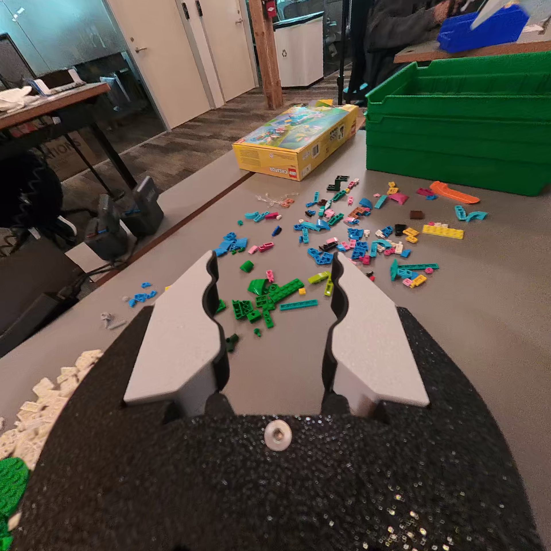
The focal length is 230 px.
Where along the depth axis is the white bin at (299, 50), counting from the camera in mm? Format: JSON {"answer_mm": 3424}
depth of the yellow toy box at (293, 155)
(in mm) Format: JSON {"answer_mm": 459}
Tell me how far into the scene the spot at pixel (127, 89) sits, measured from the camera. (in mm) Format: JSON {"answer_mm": 3057}
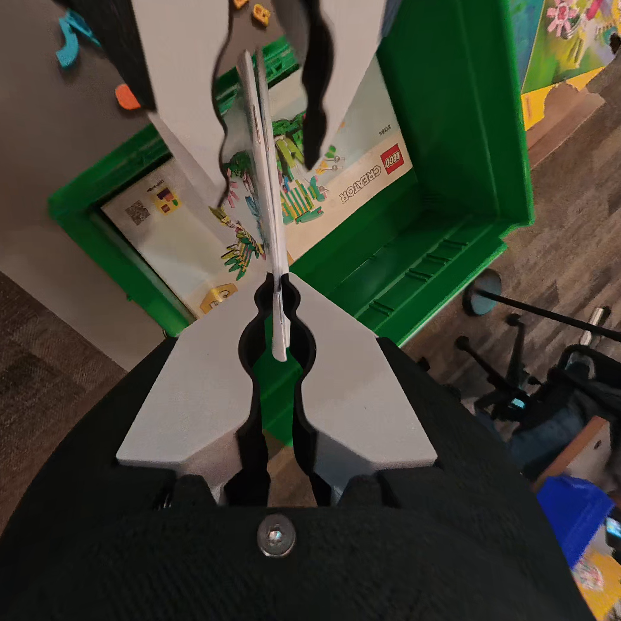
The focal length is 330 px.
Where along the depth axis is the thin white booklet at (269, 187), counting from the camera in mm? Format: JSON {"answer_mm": 134}
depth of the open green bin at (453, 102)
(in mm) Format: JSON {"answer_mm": 275}
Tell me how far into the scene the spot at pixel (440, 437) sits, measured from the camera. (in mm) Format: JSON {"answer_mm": 72}
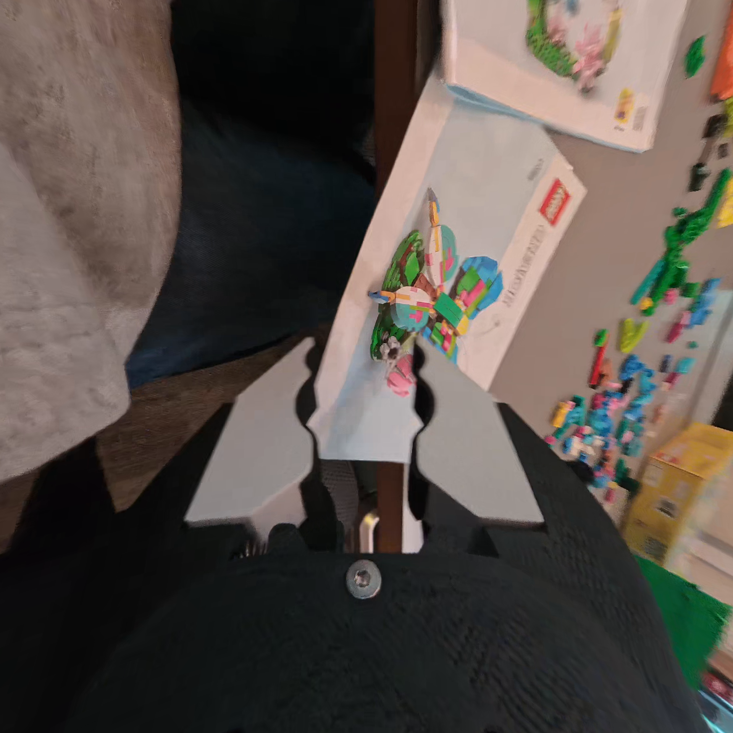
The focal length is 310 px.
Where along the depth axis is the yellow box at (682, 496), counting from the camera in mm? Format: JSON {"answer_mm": 428}
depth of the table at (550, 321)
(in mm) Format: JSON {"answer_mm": 225}
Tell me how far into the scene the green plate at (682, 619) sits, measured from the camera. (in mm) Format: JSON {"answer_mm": 322}
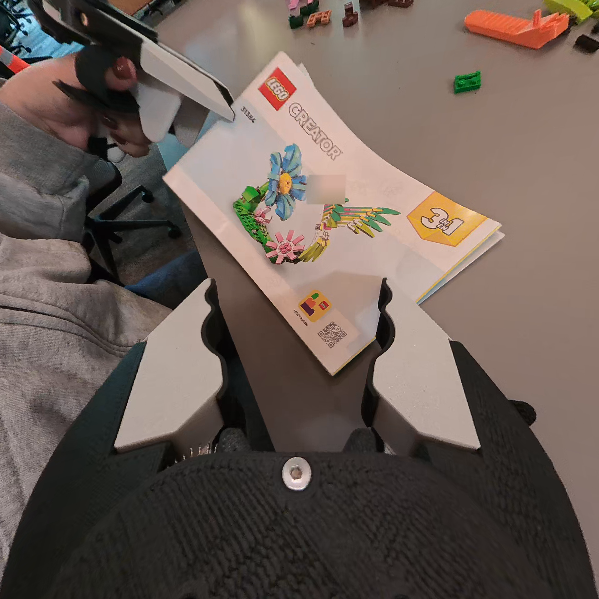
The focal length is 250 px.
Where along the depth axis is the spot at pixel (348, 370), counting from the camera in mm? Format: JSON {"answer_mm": 144}
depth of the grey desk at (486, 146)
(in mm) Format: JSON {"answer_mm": 167}
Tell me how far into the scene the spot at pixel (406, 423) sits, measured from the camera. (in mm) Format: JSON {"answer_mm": 63}
